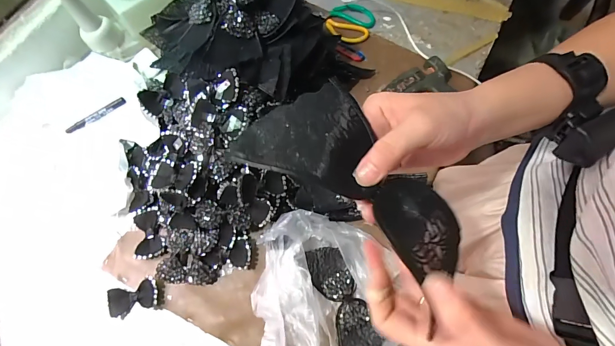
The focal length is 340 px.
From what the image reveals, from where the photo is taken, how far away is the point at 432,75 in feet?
2.28

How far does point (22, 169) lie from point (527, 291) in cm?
83.9

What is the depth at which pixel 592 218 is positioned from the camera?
0.28m

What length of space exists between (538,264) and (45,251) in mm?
759

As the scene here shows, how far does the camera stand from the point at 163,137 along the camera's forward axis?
1.922 ft

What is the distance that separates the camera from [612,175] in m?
0.27

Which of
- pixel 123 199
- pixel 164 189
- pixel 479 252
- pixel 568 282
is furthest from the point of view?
pixel 123 199

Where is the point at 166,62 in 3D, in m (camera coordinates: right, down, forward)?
(-0.259, -0.203, 0.630)

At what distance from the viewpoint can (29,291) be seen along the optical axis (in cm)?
59.5

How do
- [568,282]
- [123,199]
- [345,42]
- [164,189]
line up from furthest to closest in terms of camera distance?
[345,42], [123,199], [164,189], [568,282]

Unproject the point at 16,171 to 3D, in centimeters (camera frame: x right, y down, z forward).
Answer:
(-55.8, -0.2, 65.6)

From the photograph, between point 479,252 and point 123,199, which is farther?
point 123,199

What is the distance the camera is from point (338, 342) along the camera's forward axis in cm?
56.5

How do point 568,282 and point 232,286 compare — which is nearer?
point 568,282

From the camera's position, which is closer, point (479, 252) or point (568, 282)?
point (568, 282)

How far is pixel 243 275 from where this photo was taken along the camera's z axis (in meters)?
0.60

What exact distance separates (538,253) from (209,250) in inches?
18.62

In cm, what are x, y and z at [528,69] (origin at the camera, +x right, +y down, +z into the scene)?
(19.5, -9.1, 30.3)

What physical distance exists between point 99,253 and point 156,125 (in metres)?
0.25

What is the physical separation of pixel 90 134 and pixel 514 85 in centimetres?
70.7

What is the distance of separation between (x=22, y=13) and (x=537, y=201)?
91.8 cm

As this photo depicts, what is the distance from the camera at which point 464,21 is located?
79.8 centimetres

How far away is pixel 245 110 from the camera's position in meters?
0.57
